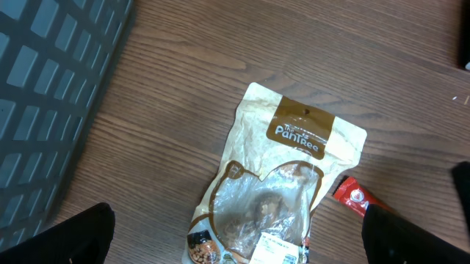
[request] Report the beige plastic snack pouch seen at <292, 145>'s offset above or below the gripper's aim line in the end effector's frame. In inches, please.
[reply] down: 2.3
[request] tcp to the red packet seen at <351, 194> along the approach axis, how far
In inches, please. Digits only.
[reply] 6.2
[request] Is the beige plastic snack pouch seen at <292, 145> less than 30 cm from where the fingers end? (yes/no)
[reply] Yes.
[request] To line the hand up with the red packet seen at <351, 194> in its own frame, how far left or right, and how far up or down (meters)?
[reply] right: 0.142, then down: 0.124
